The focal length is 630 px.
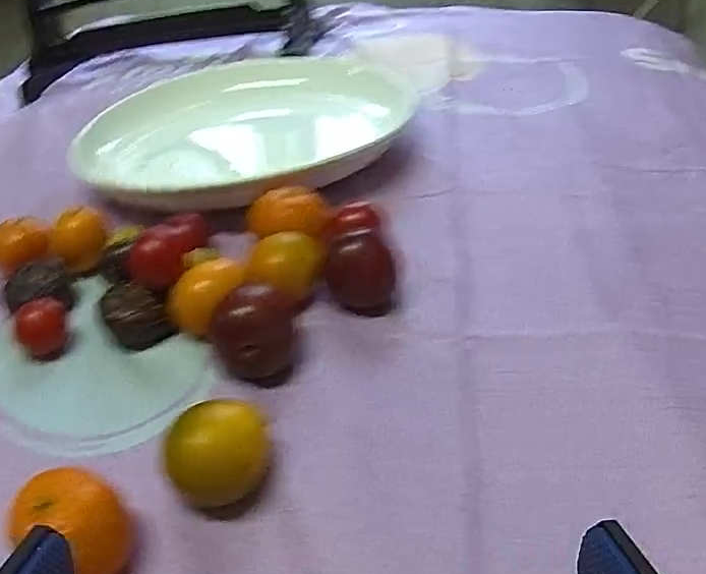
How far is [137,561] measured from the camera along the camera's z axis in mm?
200

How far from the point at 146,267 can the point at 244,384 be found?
3.03 inches

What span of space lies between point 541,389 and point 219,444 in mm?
134

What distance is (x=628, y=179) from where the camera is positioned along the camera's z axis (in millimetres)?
390

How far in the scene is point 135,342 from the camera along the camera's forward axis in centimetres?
29.3

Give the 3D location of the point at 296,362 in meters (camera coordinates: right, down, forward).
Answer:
(-0.025, 0.034, 0.280)

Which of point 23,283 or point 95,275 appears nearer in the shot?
point 23,283

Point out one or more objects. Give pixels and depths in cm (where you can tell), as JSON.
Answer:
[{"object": "yellow-green citrus", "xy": [215, 454], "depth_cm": 20.6}, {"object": "white oval plate", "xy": [386, 117]}, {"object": "purple cloth", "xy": [529, 371], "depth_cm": 26.2}]

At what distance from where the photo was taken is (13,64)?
139.8cm

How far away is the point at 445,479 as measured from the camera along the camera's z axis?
0.221 metres

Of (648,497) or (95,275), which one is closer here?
(648,497)

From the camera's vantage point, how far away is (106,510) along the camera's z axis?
187 millimetres

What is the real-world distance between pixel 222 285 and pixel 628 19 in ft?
2.192

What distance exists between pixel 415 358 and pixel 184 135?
0.318m

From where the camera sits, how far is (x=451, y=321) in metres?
0.294

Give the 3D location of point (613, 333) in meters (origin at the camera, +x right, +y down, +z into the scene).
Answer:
(0.122, 0.020, 0.276)

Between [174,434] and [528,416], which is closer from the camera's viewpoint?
[174,434]

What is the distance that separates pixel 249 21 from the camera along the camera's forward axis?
2.218 ft
